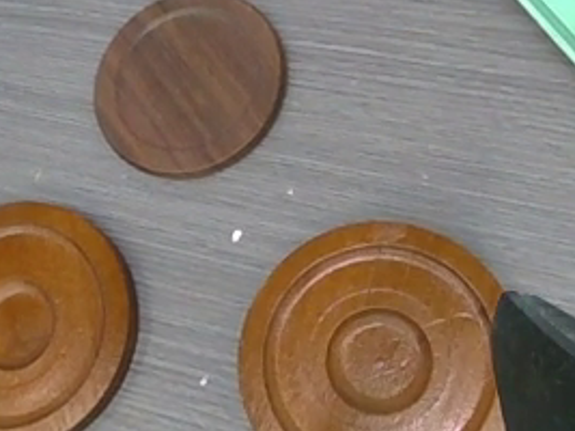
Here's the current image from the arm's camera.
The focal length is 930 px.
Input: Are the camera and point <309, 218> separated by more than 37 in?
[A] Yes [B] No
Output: B
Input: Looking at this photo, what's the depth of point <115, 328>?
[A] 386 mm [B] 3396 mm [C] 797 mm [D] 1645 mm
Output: A
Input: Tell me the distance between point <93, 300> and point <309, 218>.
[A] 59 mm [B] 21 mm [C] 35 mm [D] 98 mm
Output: D
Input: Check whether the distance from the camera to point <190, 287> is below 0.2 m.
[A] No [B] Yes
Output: A
